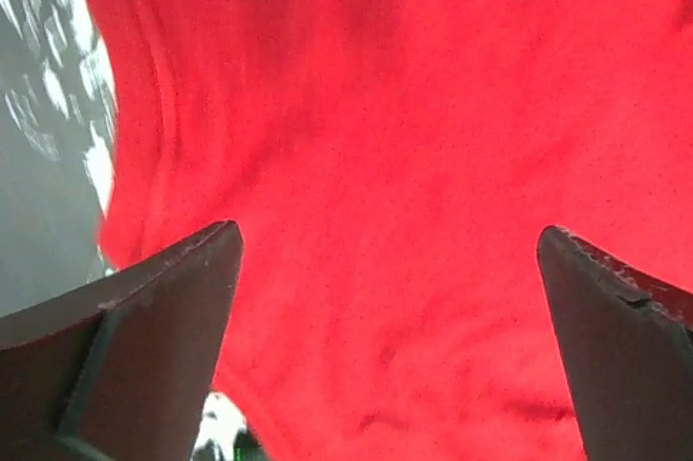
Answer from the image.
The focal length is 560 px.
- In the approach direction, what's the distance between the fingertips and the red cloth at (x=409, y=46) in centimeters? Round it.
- about 10 centimetres
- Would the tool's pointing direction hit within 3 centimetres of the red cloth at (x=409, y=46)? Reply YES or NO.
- YES
